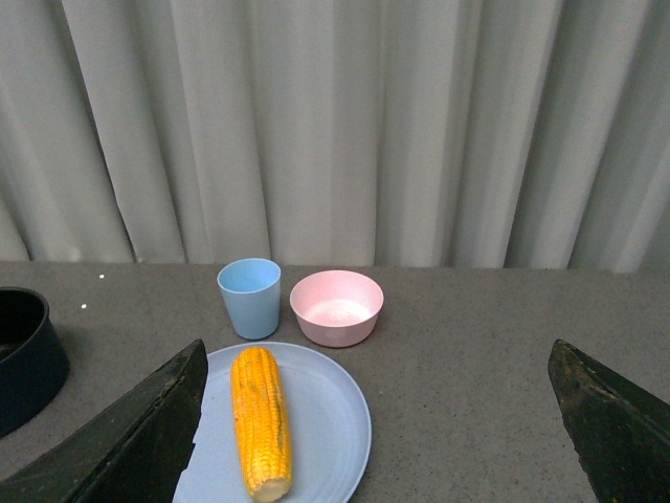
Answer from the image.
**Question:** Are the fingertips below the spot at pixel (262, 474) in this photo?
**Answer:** no

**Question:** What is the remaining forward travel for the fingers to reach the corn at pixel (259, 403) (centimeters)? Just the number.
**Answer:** 18.9

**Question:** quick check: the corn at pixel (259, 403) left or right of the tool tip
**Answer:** left

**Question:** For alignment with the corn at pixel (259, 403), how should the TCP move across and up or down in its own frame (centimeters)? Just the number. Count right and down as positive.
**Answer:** (-8.0, 24.1)

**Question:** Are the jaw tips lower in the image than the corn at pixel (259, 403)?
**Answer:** no

